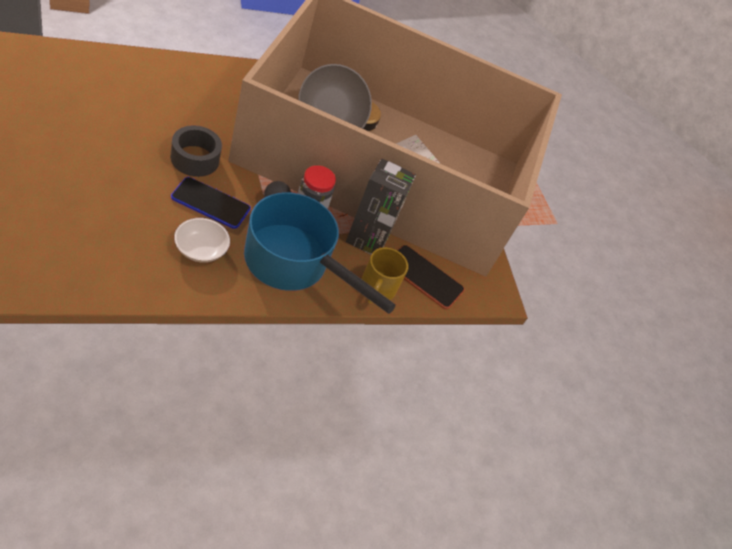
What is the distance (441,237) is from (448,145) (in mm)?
352

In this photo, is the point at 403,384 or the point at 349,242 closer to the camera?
the point at 349,242

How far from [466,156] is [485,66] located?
223mm

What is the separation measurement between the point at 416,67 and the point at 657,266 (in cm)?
182.0

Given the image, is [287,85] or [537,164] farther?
[287,85]

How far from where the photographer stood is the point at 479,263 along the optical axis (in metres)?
1.650

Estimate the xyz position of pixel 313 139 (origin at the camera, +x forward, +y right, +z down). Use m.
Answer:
(1.557, -0.104, -0.266)

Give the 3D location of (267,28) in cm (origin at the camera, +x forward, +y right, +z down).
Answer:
(349.8, -43.6, -109.0)

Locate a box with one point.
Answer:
(380, 206)

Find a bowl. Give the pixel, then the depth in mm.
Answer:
(201, 240), 1527 mm

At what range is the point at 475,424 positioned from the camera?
2533 mm

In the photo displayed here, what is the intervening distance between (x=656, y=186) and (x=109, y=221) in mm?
2739

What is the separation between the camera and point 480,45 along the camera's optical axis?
3864 mm

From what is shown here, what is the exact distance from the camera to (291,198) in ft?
5.069

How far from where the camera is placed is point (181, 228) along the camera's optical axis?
4.949 feet

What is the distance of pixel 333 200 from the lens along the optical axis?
1658mm

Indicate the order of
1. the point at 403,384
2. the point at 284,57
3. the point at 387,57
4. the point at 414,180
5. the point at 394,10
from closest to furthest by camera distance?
the point at 414,180
the point at 284,57
the point at 387,57
the point at 403,384
the point at 394,10

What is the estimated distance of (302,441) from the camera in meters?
2.338

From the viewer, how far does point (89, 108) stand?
166.4 cm
